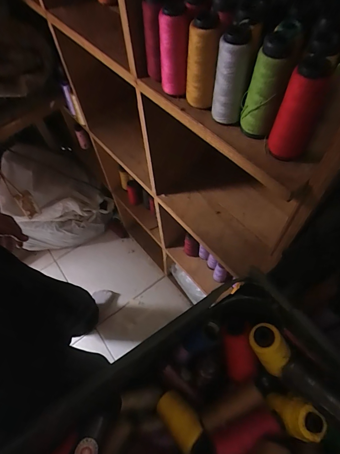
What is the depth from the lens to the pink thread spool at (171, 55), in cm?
39.2
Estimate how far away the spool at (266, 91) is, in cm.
33.9
